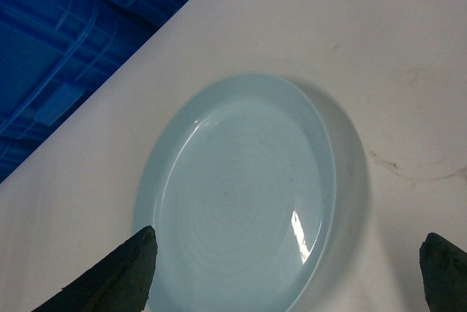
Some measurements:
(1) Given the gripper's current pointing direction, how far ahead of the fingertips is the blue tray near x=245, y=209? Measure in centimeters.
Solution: Around 10.2 cm.
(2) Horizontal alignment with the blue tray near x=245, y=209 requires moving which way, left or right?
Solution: Left.
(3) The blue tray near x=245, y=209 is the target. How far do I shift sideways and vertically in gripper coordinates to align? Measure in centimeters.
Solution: Left 1.9 cm, then down 6.6 cm.
